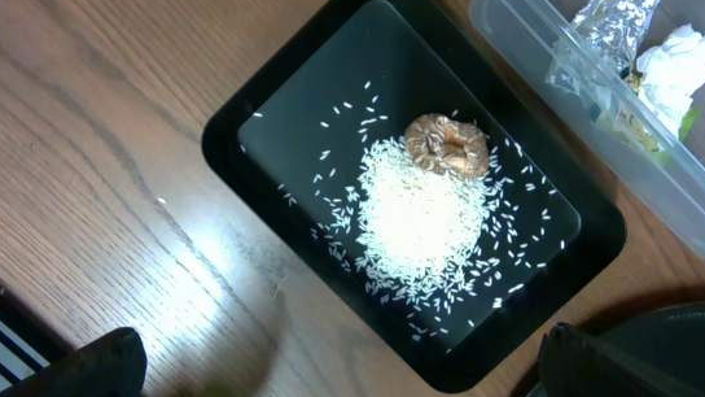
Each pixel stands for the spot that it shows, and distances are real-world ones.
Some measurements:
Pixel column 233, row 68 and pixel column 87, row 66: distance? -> roughly 11.1 centimetres
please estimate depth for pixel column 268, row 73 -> roughly 29.8 centimetres
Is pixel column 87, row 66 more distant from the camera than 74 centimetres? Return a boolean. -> false
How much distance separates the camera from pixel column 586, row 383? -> roughly 8.1 centimetres
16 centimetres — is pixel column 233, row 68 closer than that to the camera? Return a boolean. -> false
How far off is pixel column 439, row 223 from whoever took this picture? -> roughly 33.2 centimetres
